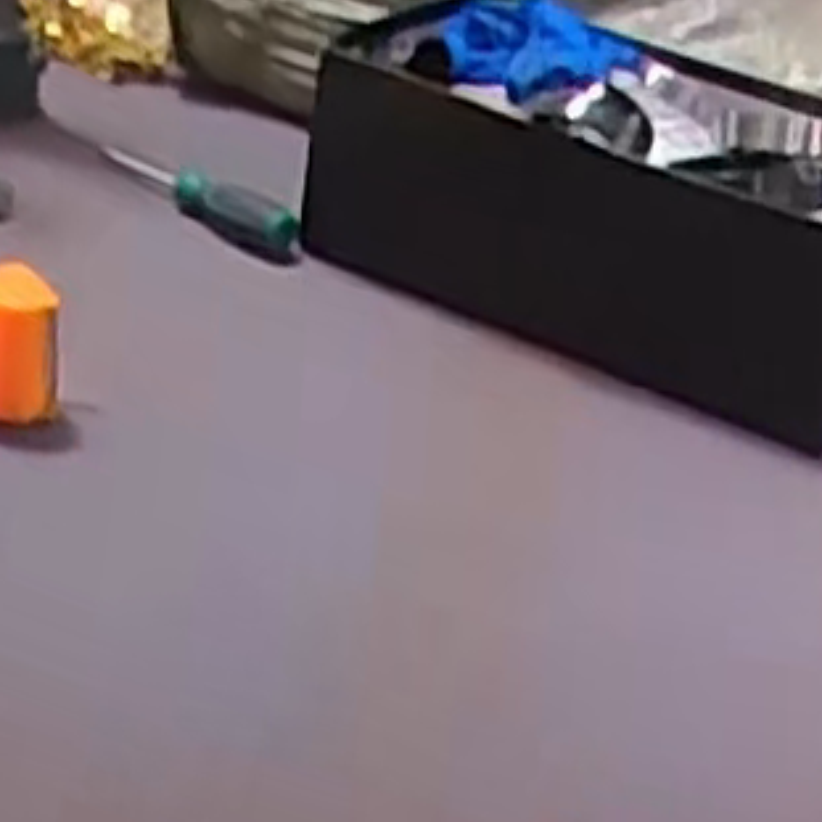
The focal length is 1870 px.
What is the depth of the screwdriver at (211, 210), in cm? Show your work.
Opposite edges: (98, 145), (299, 246)
Actual size across the view ~ 14.1 cm
Apparent size = sqrt((299 - 98)**2 + (246 - 145)**2) = 225 px
Distance = focal length * actual size / apparent size = 1870 * 14.1 / 225 = 117.2 cm
